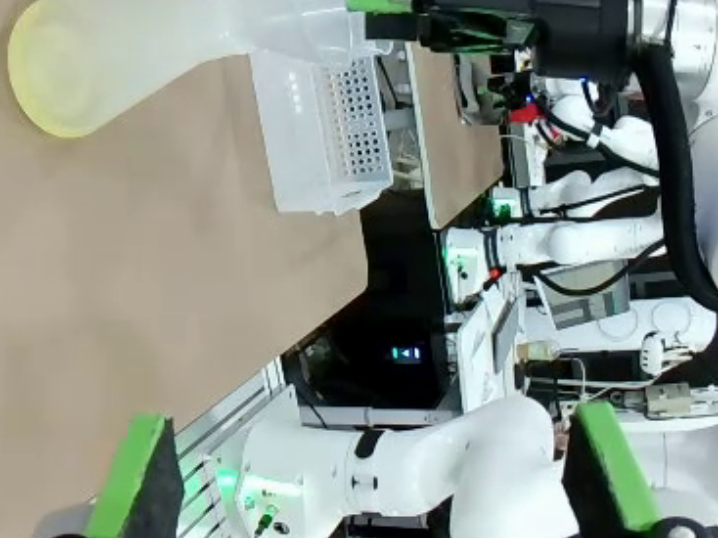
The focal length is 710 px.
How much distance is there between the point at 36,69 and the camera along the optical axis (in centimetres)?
41.5

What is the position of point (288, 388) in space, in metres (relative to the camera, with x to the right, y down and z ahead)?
(-0.104, 0.176, 1.030)

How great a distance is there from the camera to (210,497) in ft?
2.75

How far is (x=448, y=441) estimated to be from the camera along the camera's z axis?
84.2 centimetres

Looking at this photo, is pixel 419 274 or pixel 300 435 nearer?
pixel 300 435

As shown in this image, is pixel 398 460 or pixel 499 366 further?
pixel 499 366

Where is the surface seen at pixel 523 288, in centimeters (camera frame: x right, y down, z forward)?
(60.0, 7.4, 254.8)

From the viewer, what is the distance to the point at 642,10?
0.36 metres

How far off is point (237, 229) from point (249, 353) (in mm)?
124

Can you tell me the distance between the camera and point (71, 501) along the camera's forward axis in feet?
1.49

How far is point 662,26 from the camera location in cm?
36.3

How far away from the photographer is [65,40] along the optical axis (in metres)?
0.41

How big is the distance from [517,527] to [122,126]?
1.834 ft

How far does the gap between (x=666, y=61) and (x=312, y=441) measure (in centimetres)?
67.4

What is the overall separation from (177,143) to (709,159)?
17.25 inches

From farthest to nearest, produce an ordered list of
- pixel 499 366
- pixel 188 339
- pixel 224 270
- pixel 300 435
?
pixel 499 366, pixel 300 435, pixel 224 270, pixel 188 339

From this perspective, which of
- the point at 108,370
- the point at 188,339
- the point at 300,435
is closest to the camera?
the point at 108,370

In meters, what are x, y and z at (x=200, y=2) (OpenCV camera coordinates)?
(-0.092, -0.153, 0.383)

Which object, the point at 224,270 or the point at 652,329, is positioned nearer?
the point at 224,270

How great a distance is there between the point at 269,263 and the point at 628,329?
247.8cm

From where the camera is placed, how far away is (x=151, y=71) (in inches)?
16.05

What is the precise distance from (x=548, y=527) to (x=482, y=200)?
1.79 metres

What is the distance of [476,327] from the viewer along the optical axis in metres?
2.03
